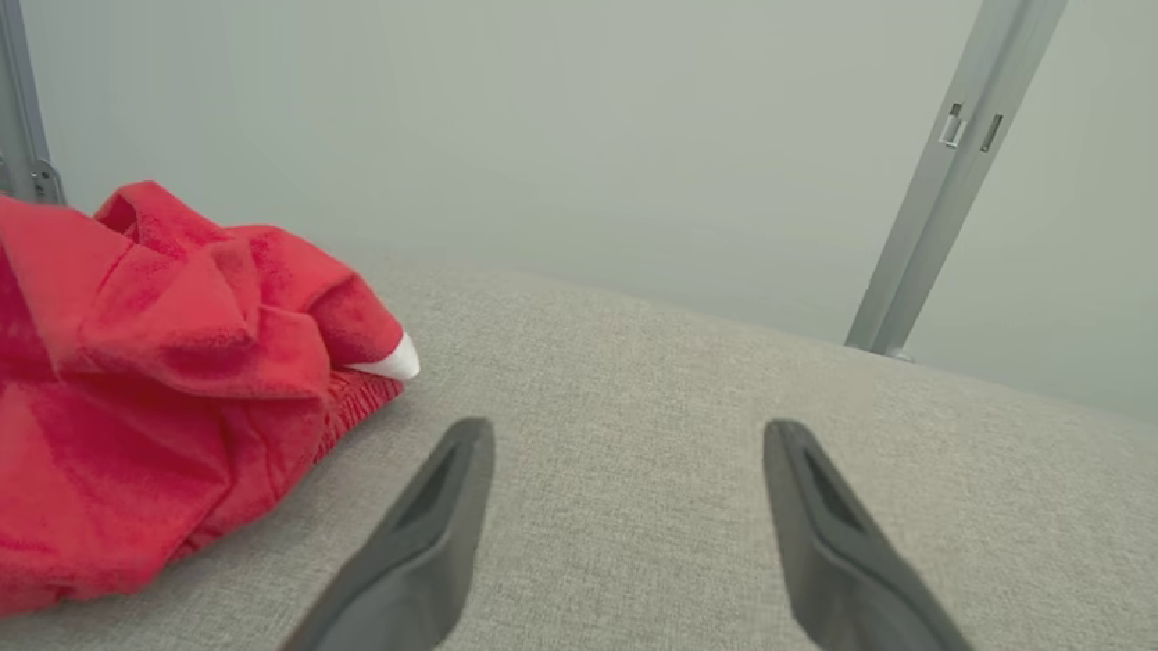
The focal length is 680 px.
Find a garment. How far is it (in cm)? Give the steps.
Pixel: (72, 382)
Edge pixels: (4, 197), (91, 596)
Apparent span = sqrt((91 - 4)^2 + (596 - 197)^2) = 408 px
Physical span: about 11.3 cm
Distance from the camera = focal length * physical span / apparent span = 680 * 11.3 / 408 = 18.8 cm
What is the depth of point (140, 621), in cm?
19.9
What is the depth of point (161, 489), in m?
0.200
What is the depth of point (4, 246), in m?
0.178
